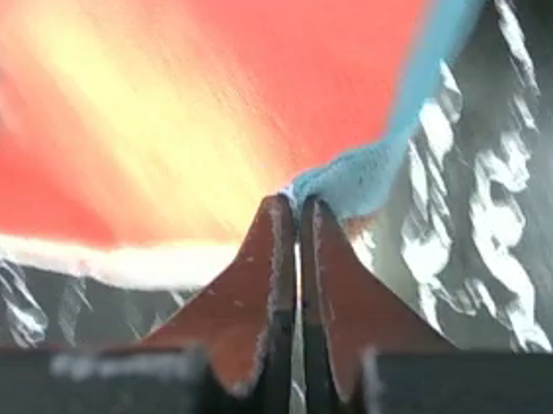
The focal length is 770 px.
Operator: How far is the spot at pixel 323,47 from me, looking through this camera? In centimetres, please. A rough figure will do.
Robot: 37 centimetres
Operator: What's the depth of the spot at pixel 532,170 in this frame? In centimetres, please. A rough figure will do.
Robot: 38 centimetres
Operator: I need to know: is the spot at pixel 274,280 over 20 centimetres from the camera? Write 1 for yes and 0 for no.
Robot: 0
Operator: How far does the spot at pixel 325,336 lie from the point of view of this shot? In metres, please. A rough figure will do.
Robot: 0.08 metres
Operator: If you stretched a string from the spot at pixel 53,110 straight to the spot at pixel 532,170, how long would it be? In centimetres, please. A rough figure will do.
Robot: 25 centimetres
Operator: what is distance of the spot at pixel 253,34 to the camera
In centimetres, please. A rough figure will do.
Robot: 37 centimetres
